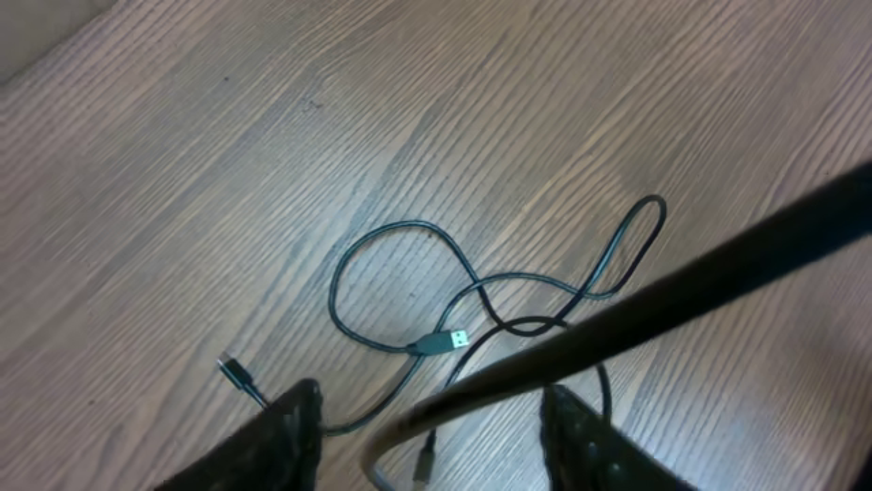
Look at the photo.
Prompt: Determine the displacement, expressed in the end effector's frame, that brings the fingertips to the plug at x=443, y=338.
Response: right 0.5cm; down 14.2cm; forward 20.5cm

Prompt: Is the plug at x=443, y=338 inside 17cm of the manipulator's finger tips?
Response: no

